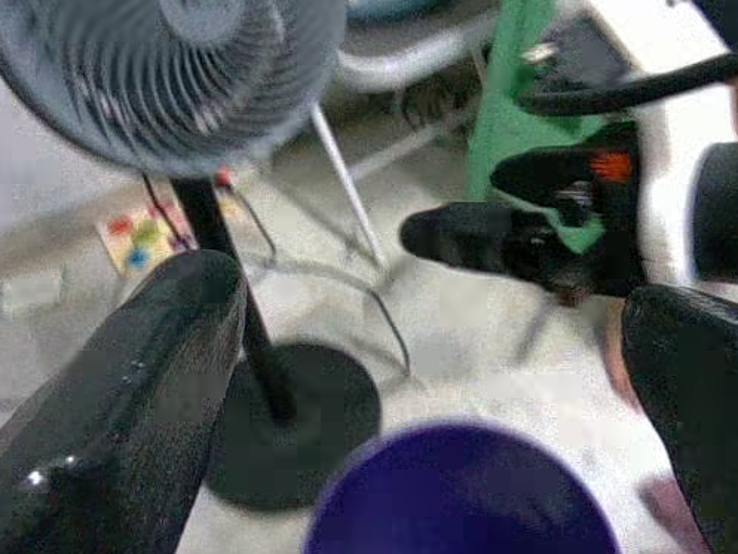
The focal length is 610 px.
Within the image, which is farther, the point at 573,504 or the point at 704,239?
the point at 573,504

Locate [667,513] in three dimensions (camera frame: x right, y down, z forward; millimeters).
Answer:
(390, 309, 781)

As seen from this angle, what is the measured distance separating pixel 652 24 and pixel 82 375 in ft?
0.544

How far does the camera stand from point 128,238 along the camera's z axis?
1190 mm

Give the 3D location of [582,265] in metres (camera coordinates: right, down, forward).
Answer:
(0.071, -0.004, 0.198)

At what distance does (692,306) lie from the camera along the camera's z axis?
0.278ft

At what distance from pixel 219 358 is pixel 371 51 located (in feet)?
2.932

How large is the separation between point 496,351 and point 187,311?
3.021 ft

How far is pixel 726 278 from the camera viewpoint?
17.4cm

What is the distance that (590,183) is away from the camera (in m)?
0.188

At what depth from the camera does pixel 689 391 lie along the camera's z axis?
0.270ft

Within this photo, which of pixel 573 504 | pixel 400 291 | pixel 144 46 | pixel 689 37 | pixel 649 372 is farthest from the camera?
pixel 400 291

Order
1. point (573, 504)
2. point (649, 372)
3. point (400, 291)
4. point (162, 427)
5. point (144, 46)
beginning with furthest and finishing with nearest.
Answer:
1. point (400, 291)
2. point (573, 504)
3. point (144, 46)
4. point (649, 372)
5. point (162, 427)

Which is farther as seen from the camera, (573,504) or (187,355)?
(573,504)

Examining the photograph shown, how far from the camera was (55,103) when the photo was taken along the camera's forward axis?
0.381m

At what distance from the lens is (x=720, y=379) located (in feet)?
0.245

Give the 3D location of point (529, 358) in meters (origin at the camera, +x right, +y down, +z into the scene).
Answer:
(0.253, 0.129, 0.949)

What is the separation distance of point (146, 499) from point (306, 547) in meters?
0.488

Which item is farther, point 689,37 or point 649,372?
point 689,37

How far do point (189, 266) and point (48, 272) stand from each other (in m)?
1.202

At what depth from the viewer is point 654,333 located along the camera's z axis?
0.306 ft

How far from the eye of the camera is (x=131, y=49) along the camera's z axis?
1.302ft

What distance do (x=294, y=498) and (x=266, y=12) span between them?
2.035 feet
